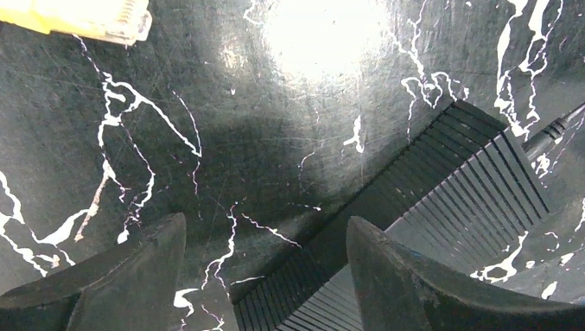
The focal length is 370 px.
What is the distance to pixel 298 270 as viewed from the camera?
16.7cm

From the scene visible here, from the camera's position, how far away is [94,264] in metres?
0.09

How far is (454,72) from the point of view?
15.3cm

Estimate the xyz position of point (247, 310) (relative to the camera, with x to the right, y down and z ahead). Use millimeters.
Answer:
(-21, 69, 174)

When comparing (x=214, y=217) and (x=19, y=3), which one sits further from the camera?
(x=214, y=217)

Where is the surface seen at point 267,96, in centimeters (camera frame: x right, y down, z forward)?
(-0.9, -2.4, 13.4)

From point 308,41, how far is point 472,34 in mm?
66

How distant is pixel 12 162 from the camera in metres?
0.12

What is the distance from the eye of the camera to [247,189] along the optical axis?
5.90 inches

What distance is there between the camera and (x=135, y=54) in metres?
0.11

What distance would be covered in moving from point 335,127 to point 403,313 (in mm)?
79

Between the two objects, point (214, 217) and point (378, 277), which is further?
point (214, 217)

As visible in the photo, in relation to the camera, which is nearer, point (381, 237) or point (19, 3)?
point (19, 3)

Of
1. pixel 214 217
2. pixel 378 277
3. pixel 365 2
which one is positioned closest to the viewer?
pixel 378 277

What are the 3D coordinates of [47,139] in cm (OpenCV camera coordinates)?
(-8.0, -0.9, 11.7)

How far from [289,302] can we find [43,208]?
103 millimetres

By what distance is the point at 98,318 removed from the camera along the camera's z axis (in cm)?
7.2

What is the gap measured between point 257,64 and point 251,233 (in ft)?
0.24

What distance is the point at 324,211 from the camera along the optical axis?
168 millimetres

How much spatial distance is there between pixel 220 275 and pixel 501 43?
0.500ft

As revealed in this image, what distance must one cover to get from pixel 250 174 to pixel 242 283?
0.194 ft

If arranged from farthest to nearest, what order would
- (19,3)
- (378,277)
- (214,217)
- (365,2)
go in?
(214,217) > (365,2) > (378,277) > (19,3)

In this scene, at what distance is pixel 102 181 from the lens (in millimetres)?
129
